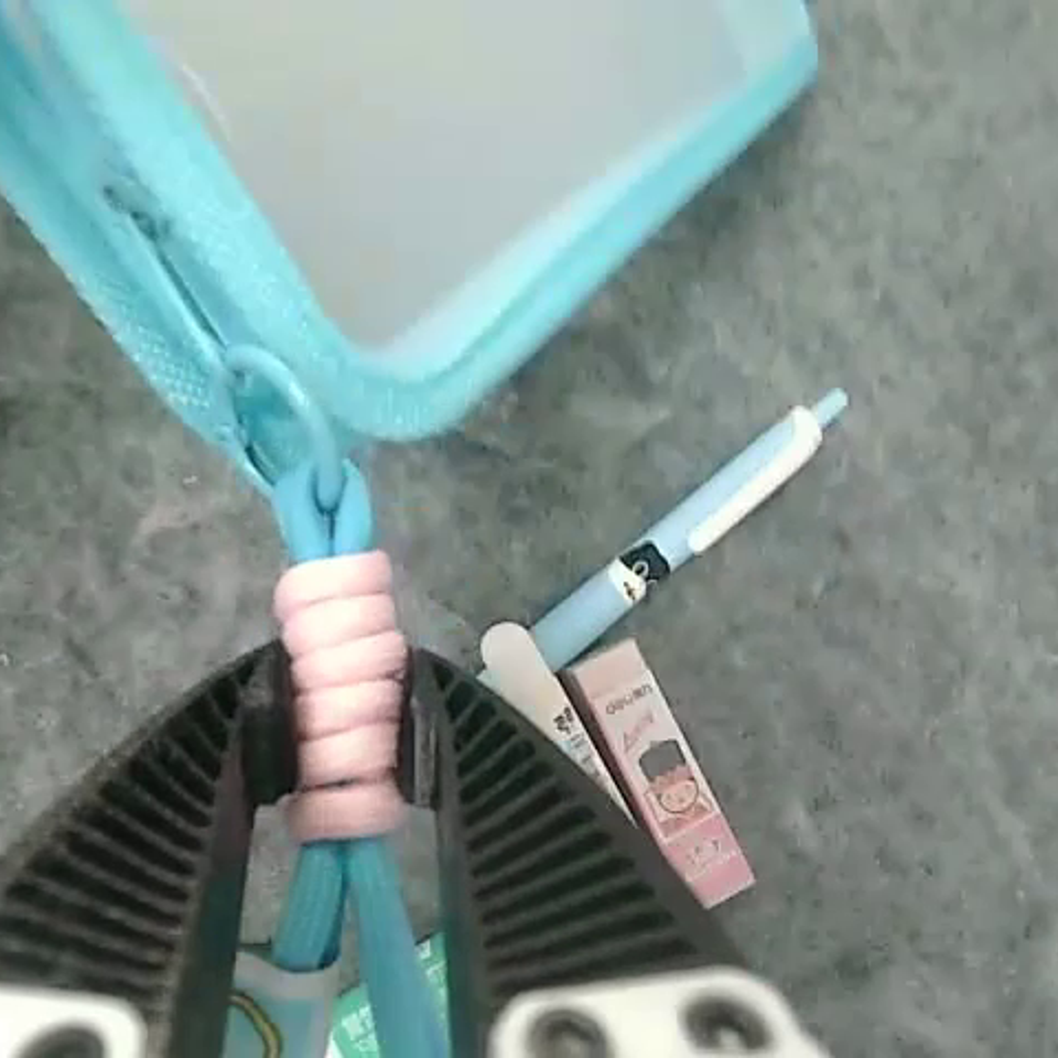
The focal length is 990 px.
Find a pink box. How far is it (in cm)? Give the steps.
Location: (618, 695)
Edge pixels: (596, 656), (721, 899)
Span in pixels = sqrt((721 - 596)^2 + (899 - 656)^2) = 273 px
Actual span: about 5.8 cm
Depth = focal length * actual span / span in pixels = 990 * 5.8 / 273 = 21.0 cm
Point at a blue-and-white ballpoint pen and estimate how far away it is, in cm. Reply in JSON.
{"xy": [783, 450], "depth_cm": 23.5}
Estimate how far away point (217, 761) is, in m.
0.11
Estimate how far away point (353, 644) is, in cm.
12.3
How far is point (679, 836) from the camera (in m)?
0.21
